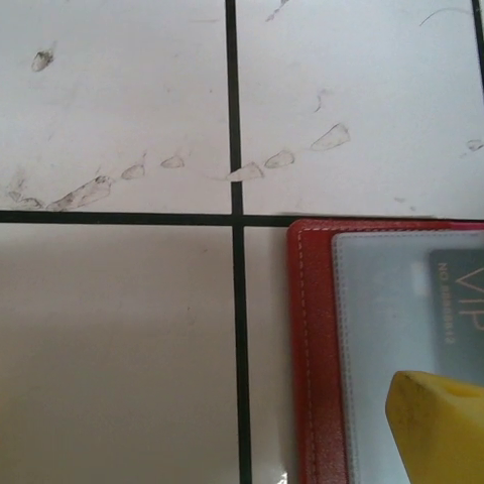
Q1. Is the separation between the card holder @ (314, 353) and the tool tip below 0.09 meters?
a. No
b. Yes
A1. b. Yes

